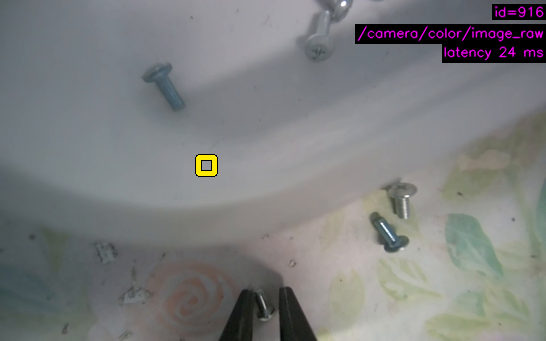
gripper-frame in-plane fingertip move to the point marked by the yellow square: left 2.8cm and up 5.5cm
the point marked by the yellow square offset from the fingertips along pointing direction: 1.8cm
